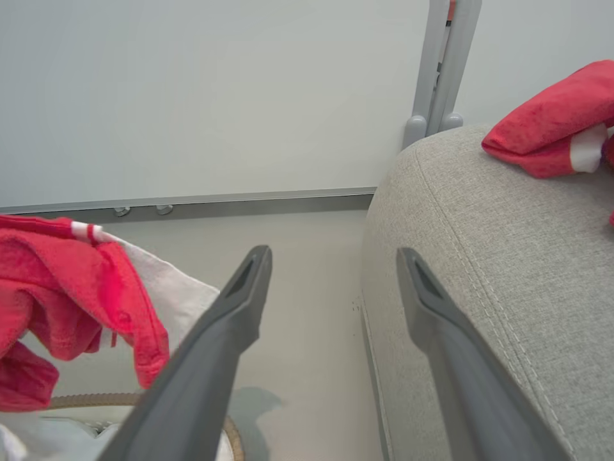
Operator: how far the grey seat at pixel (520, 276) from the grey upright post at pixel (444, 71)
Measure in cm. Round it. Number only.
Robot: 45
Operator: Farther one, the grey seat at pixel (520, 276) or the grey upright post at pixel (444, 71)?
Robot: grey upright post
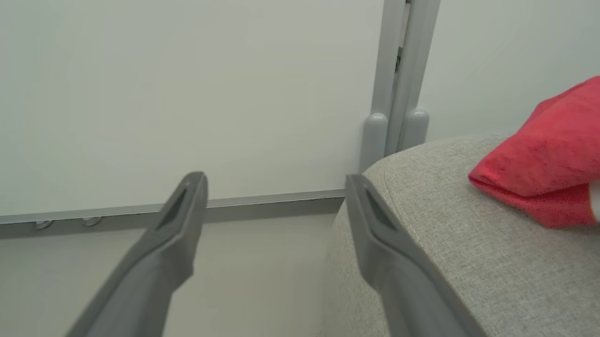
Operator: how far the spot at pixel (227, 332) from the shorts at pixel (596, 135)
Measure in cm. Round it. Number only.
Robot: 48
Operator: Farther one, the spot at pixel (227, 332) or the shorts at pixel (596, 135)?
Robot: spot at pixel (227, 332)
